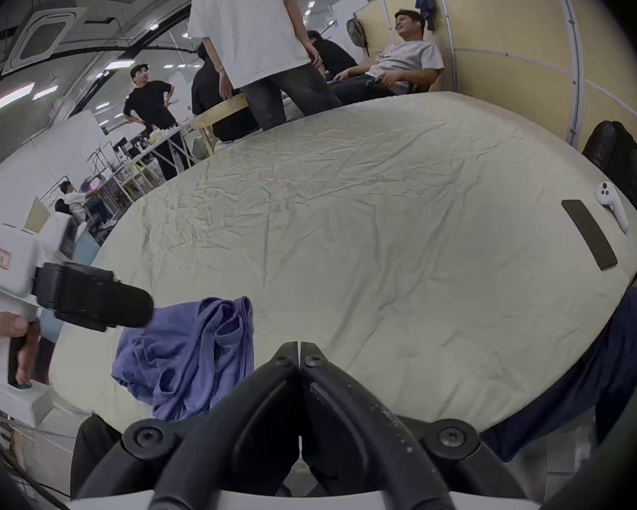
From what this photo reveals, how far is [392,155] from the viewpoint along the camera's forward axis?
1.502 ft

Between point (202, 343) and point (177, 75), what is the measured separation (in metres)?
8.443

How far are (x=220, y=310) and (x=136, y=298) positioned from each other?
105 mm

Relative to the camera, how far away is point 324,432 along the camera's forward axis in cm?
6.2

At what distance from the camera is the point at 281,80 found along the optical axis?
0.823 meters

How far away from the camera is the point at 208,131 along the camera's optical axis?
126.0 centimetres

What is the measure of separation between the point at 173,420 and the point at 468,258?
413 mm

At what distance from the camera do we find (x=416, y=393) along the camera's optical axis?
178mm

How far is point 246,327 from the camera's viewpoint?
26.8cm

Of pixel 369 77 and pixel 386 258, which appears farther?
pixel 369 77

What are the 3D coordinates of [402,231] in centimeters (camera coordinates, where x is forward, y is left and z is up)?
(31.1, -12.5, 3.4)

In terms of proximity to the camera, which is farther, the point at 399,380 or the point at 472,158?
the point at 472,158

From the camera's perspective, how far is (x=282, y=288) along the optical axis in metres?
0.307

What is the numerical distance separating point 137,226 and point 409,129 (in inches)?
41.13

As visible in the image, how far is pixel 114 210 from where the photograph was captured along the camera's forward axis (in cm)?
311.8

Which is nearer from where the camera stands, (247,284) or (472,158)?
(247,284)

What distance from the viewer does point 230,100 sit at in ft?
3.147

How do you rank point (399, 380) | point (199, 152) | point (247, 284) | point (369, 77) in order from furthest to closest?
point (199, 152)
point (369, 77)
point (247, 284)
point (399, 380)

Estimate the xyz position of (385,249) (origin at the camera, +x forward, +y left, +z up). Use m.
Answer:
(0.300, -0.094, 0.007)

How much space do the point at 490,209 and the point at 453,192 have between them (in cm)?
7.3

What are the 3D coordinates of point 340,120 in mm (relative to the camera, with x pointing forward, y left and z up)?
(741, -90, 516)

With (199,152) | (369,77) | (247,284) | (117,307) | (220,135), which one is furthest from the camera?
(199,152)

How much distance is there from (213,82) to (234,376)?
152.3cm
